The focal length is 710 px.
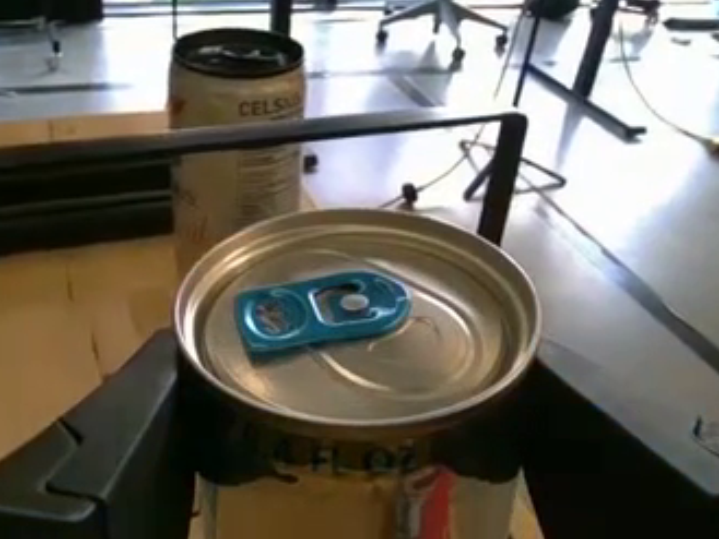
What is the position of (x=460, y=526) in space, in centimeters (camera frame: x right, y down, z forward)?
(1.3, 3.4, 9.6)

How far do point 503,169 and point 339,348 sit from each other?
4.79 inches

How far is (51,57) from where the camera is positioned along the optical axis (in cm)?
275.4

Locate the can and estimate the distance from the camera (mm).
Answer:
[355, 417], 87 mm

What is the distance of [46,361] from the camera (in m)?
0.34

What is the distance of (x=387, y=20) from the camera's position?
3.40m

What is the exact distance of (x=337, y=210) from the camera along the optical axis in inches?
4.52

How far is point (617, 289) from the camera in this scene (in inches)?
77.76

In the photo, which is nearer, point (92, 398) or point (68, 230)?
point (92, 398)

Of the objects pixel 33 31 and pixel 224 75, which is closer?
pixel 224 75

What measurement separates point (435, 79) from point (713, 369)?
69.93 inches

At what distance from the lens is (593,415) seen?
0.08 metres

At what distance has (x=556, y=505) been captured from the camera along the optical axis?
0.09 metres

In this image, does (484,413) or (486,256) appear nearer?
(484,413)

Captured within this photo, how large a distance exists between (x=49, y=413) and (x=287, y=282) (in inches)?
9.95

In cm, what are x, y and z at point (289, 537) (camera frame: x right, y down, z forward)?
(-0.9, 3.4, 9.1)

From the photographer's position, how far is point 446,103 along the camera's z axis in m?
2.89

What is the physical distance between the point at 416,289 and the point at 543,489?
0.03m
